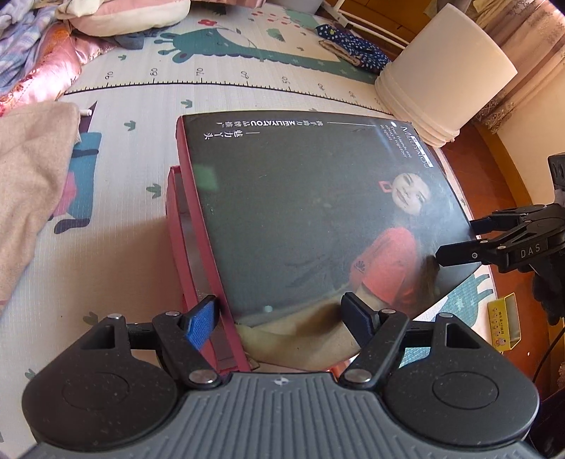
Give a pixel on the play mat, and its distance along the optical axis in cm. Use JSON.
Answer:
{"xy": [141, 106], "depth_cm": 39.1}

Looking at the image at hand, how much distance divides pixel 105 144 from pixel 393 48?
4.389 feet

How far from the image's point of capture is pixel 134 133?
1.200 feet

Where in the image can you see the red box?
(177, 240)

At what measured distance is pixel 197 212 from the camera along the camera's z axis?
0.15 meters

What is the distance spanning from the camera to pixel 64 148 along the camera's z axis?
0.927 ft

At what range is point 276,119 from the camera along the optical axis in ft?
0.64

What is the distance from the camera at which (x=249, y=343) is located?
127 millimetres

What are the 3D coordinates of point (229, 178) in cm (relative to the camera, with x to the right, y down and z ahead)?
(-3.2, -3.5, 16.1)

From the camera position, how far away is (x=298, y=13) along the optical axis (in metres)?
0.83

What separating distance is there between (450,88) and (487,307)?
1.969 feet

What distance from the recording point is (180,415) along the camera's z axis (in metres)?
0.04

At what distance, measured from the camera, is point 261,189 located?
16.5 cm

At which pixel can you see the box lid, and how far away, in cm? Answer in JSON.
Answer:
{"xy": [311, 219], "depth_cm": 16.9}

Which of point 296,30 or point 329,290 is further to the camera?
point 296,30

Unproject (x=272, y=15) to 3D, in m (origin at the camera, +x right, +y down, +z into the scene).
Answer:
(-0.031, -0.827, 0.736)

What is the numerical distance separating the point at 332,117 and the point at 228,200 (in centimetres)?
13.5

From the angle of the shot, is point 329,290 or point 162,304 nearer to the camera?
point 329,290

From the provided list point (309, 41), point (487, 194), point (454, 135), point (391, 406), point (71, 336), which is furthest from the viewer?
point (487, 194)

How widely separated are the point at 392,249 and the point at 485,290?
60.7 cm
